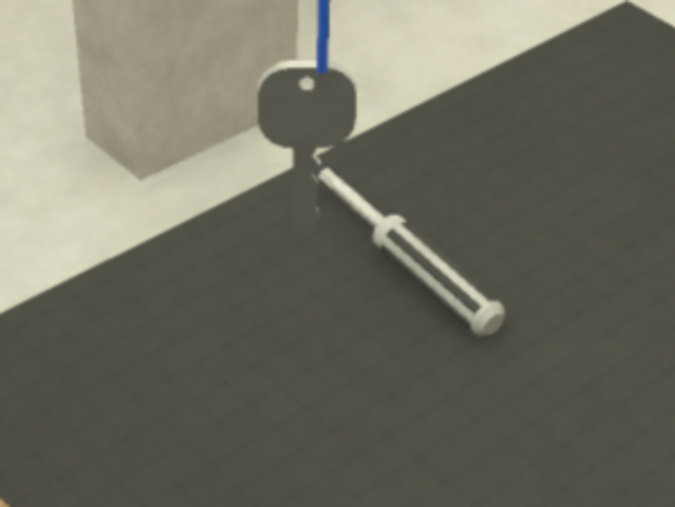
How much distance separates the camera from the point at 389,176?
760 millimetres

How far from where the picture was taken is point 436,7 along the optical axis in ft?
7.797

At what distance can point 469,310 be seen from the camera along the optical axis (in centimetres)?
66.9

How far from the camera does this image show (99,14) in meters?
1.932

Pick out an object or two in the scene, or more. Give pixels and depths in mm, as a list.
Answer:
- screwdriver [424,263]: 687 mm
- key [306,122]: 435 mm

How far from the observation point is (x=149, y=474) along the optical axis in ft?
2.007
